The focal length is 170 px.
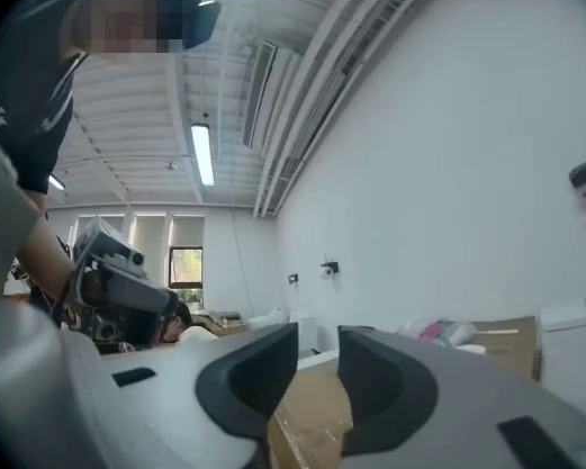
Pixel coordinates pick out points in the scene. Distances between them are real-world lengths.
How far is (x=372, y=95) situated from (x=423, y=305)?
1477 mm

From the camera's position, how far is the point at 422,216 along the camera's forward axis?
2.337 feet

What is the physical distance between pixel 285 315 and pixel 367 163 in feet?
8.637

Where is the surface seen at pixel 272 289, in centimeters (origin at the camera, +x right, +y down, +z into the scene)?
(-41.9, 109.7, 332.4)

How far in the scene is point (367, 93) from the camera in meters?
1.061

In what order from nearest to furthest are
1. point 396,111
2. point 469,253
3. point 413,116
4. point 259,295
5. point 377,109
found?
point 469,253
point 413,116
point 396,111
point 377,109
point 259,295

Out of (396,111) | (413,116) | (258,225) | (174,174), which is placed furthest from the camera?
(258,225)

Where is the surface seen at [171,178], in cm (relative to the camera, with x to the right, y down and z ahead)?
(-217.9, -99.8, 270.9)

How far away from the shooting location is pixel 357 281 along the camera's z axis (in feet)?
3.925

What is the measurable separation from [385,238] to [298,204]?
5.240 feet

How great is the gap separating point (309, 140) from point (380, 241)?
1.568 m

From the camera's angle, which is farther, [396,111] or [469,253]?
[396,111]

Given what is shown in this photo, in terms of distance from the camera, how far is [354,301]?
120.5 cm

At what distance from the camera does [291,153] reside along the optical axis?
6.918 feet

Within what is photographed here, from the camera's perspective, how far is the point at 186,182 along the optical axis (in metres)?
2.905

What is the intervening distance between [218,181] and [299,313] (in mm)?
2632

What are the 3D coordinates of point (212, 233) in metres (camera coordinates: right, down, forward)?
(-1.653, -0.030, 3.380)

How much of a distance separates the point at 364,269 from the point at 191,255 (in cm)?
340.3

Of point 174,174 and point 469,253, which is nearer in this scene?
point 469,253

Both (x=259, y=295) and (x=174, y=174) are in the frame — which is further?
(x=259, y=295)

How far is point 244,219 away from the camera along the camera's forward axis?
3653mm

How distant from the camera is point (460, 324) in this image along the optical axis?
1.501 ft

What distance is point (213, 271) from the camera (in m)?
3.163
